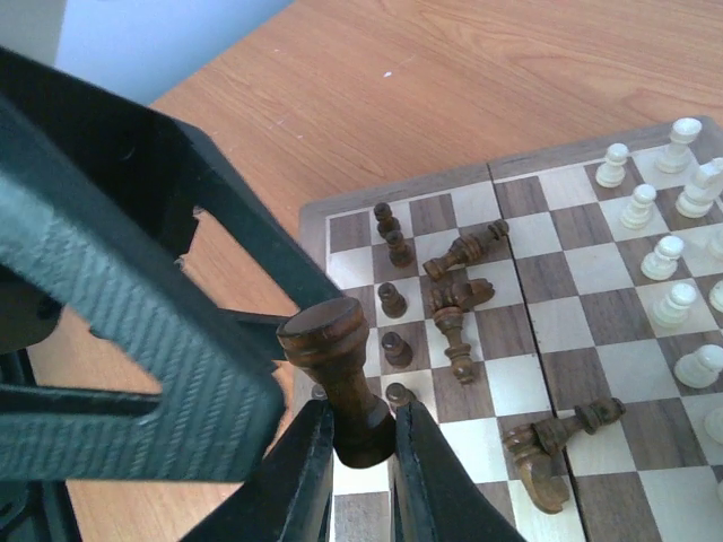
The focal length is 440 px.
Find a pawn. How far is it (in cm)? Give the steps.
Location: (659, 265)
Edges: (648, 277), (681, 240)
Apparent size = √((681 − 648)² + (277 − 240)²) = 50 px
Actual size ≈ 2.7 cm
Depth = focal length × actual size / apparent size = 440 × 2.7 / 50 = 23.8 cm
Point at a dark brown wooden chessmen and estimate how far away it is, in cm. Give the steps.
Location: (468, 248)
Edges: (425, 268), (507, 231)
Apparent size = √((507 − 425)² + (268 − 231)²) = 90 px
Actual size ≈ 5.6 cm
Depth = focal length × actual size / apparent size = 440 × 5.6 / 90 = 27.4 cm
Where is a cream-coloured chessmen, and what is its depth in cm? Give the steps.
Location: (676, 157)
Edges: (667, 172), (692, 119)
Apparent size = √((692 − 667)² + (172 − 119)²) = 59 px
Actual size ≈ 3.3 cm
Depth = focal length × actual size / apparent size = 440 × 3.3 / 59 = 24.6 cm
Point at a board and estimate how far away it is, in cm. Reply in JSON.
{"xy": [566, 338], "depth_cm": 23.9}
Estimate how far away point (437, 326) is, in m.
0.25
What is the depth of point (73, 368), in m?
0.36
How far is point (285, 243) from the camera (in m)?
0.11
